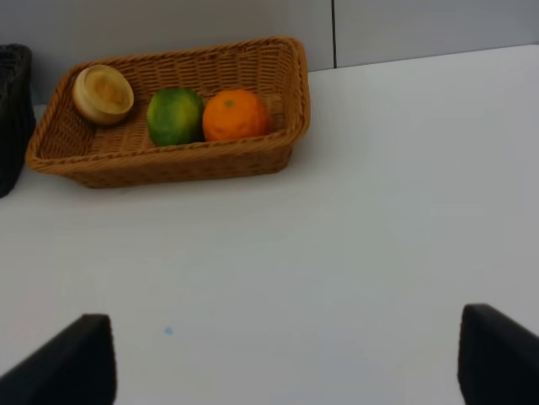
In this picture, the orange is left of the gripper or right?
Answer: left
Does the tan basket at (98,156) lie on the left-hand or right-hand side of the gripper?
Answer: left
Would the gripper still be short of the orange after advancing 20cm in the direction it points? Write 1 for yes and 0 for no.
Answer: 1
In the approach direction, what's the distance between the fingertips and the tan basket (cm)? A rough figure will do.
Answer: 39
